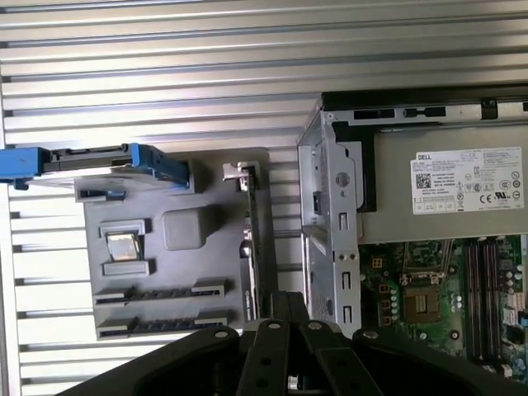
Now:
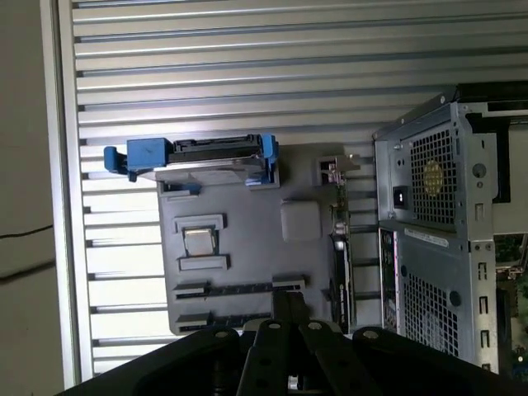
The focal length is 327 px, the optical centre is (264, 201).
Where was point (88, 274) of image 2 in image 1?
[15, 279]
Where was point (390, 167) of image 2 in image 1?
[312, 172]
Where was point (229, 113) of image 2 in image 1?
[154, 119]
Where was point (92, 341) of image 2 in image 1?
[19, 346]
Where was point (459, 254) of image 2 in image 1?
[330, 263]
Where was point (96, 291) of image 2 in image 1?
[23, 296]
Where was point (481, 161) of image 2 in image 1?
[344, 170]
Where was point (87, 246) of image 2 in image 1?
[14, 251]
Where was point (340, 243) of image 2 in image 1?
[246, 249]
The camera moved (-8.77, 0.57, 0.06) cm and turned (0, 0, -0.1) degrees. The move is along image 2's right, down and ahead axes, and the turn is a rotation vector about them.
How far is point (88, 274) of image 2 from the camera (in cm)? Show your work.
In image 1: (15, 279)
Lens distortion: small
Corrected for the turn = (15, 279) rotated by (0, 0, 0.1) degrees = (15, 279)
Disparity in x = 15 − 88 = -73 px
Pixels from centre = 15 − 264 = -249 px
Depth = (focal length × move right − pixels from centre × move ahead) / disparity = (327 × (-8.77) − (-249) × 0.06) / (-73) = (-2867.79 − (-14.94)) / (-73) = -2852.85 / (-73) = 39.1 cm
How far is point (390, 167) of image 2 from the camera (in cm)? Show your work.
In image 1: (312, 172)
Lens distortion: small
Corrected for the turn = (312, 172) rotated by (0, 0, 0.1) degrees = (312, 172)
Disparity in x = 312 − 390 = -78 px
Pixels from centre = 312 − 264 = 48 px
Depth = (focal length × move right − pixels from centre × move ahead) / disparity = (327 × (-8.77) − 48 × 0.06) / (-78) = (-2867.79 − 2.88) / (-78) = -2870.67 / (-78) = 36.8 cm
